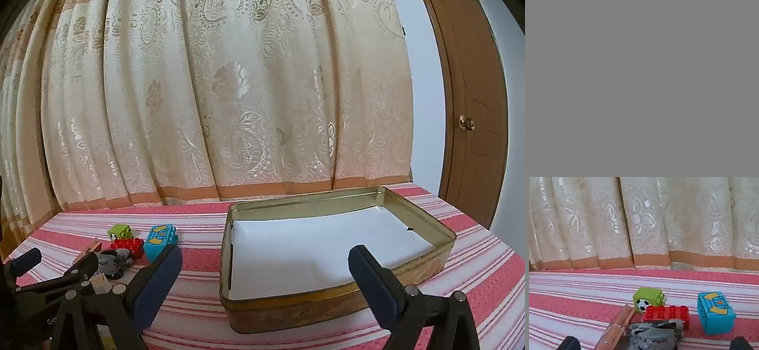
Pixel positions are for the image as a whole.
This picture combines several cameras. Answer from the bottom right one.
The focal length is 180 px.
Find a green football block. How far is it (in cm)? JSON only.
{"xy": [648, 299], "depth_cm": 27.2}
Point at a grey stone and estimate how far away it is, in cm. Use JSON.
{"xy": [657, 339], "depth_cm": 19.2}
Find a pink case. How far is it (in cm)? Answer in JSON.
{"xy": [614, 334], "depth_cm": 19.5}
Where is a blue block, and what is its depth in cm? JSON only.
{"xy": [716, 316], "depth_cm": 21.9}
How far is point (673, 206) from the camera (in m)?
0.386
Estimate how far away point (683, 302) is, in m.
0.308
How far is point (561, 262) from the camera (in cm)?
49.1
